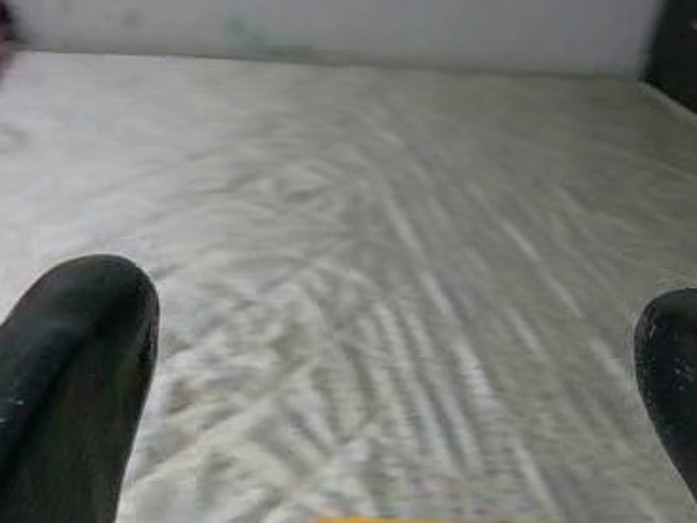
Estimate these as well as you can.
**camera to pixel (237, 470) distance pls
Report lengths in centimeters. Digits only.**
57.0

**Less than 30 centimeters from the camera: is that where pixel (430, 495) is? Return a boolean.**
false

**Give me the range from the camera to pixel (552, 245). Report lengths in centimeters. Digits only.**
92.3

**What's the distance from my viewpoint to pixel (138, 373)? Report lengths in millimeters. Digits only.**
95

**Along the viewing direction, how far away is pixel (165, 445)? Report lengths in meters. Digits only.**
0.585

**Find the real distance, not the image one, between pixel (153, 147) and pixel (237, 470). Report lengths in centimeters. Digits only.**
57.7

